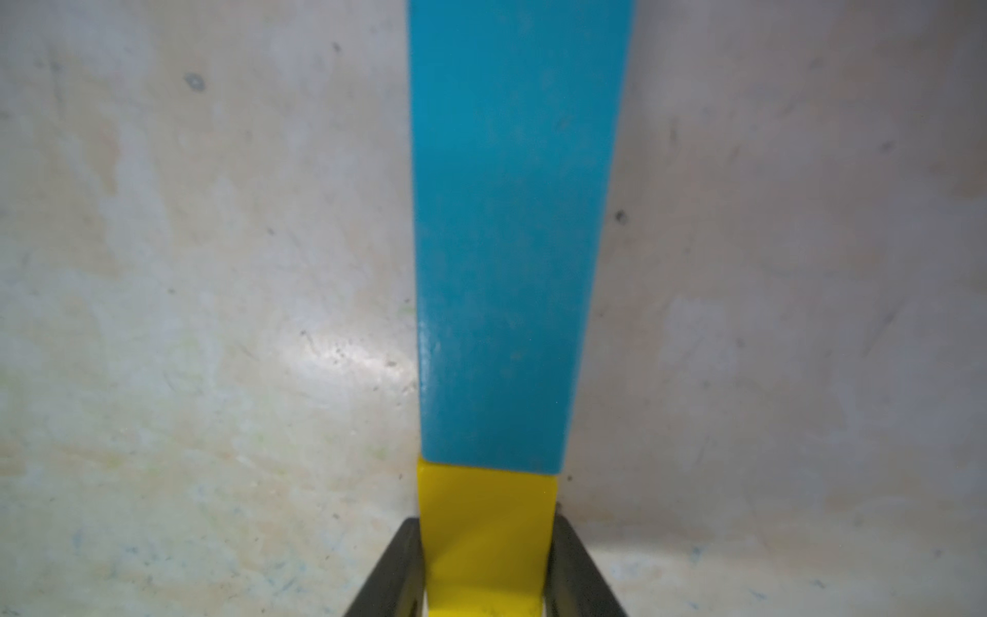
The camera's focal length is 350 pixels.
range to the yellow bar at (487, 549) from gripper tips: 1.4 cm
